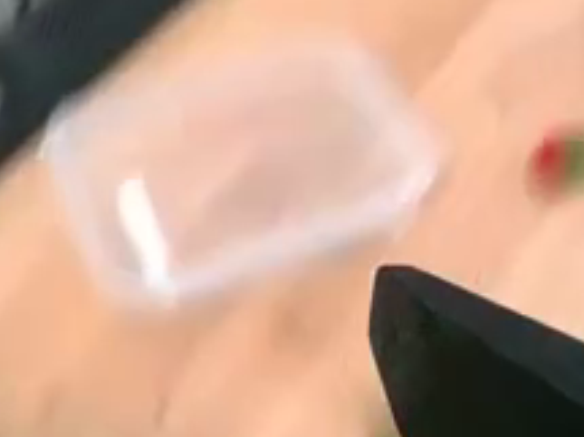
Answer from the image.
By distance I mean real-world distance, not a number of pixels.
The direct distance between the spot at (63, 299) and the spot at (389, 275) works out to 35.6 cm.
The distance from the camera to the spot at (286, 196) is 48.3 cm.
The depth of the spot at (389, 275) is 11.1 cm.
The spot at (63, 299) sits 44.2 cm from the camera.
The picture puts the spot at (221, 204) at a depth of 47.8 cm.
